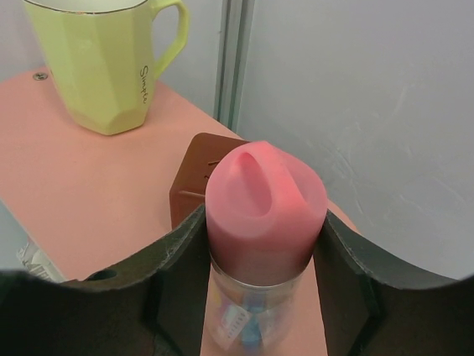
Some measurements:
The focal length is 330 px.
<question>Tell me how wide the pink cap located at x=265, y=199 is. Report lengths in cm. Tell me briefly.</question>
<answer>To grasp the pink cap located at x=265, y=199, the gripper must open about 4.0 cm.</answer>
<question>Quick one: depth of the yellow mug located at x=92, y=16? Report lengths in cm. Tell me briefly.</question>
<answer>The distance between the lens and the yellow mug located at x=92, y=16 is 20.3 cm.</answer>
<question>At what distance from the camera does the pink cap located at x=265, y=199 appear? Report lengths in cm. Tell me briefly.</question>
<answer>From the lens, the pink cap located at x=265, y=199 is about 10.6 cm away.</answer>
